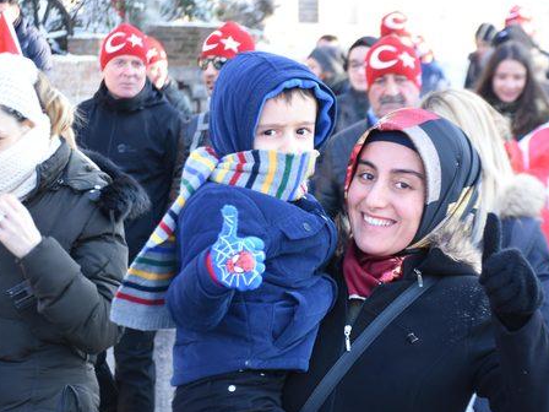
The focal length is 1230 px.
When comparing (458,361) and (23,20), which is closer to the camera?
(458,361)

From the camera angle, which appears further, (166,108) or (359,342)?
(166,108)

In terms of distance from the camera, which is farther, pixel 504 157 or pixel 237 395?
pixel 504 157

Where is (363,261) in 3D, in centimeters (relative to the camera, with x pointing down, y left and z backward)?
(13, -20, -279)

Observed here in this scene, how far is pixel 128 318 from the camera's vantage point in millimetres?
2943

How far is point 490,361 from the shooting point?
8.48ft

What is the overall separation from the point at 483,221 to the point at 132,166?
11.5 ft

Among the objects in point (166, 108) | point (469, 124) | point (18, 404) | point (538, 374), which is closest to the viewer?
point (538, 374)

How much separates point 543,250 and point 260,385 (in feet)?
7.00

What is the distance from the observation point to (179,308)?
106 inches

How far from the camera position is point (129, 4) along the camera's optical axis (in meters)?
15.9

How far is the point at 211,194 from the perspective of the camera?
2781 millimetres

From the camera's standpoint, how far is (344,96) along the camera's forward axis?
8.19m

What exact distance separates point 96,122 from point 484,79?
2.30 m

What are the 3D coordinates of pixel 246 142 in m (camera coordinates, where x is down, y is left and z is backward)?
(-0.15, 0.06, -2.89)

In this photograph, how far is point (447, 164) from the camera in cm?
269

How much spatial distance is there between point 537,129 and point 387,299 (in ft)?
14.2

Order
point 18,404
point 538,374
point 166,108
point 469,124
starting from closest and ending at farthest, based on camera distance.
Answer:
1. point 538,374
2. point 18,404
3. point 469,124
4. point 166,108

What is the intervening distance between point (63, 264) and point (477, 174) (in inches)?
50.3

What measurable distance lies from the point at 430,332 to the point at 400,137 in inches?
17.4

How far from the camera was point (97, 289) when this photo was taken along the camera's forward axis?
3.65 metres

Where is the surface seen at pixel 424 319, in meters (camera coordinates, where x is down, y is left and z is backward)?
(0.24, -0.32, -2.63)

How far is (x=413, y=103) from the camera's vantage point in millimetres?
6095
